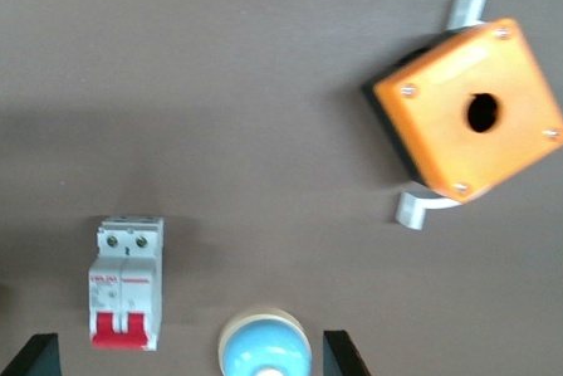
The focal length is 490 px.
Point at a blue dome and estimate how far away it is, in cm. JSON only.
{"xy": [264, 357], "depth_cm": 31.1}
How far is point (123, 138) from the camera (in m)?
0.323
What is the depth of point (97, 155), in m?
0.325
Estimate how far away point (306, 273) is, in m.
0.342
